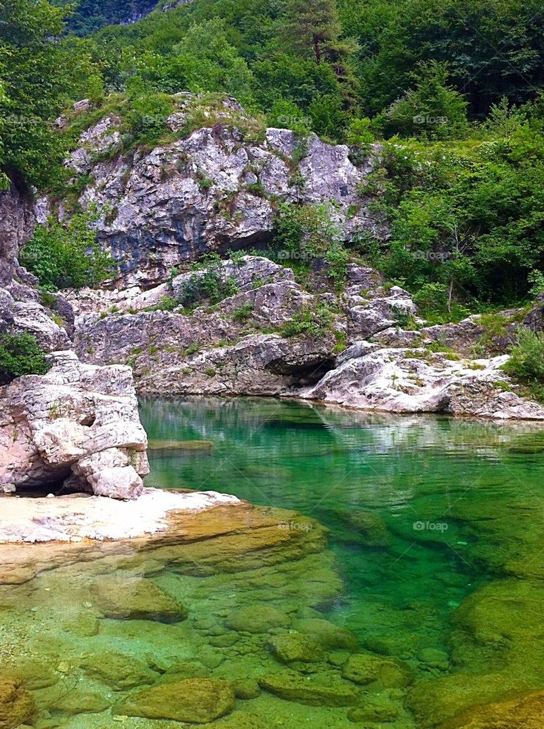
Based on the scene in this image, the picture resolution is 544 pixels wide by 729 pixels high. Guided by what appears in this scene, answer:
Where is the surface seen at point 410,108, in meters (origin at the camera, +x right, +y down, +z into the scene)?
(10.25, -19.03, 42.13)

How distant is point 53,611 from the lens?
248 inches

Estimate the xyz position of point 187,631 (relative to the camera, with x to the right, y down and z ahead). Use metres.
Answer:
(-0.85, 2.71, 5.94)

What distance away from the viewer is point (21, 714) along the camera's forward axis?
14.6ft

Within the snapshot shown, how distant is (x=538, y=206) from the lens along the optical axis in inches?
1177

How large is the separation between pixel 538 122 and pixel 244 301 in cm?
2291

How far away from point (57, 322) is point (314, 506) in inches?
329

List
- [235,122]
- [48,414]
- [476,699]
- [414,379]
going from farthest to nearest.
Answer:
[235,122] → [414,379] → [48,414] → [476,699]

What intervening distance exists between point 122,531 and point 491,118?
1714 inches

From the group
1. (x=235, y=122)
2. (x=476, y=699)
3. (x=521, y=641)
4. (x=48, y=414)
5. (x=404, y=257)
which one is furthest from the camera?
(x=235, y=122)

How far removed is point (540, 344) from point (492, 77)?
31.6m

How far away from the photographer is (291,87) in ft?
153

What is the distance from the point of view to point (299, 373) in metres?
32.3

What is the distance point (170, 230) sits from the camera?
37.7 m

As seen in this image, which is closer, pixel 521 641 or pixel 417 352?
pixel 521 641

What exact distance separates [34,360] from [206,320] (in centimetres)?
2148

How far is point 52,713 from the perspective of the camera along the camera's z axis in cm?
449

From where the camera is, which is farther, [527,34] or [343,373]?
[527,34]

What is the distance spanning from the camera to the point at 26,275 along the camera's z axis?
15.7m

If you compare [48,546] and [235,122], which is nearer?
[48,546]

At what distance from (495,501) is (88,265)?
3145cm

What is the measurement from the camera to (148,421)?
75.4 ft

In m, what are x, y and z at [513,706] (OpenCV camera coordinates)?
(1.85, 2.61, 4.43)
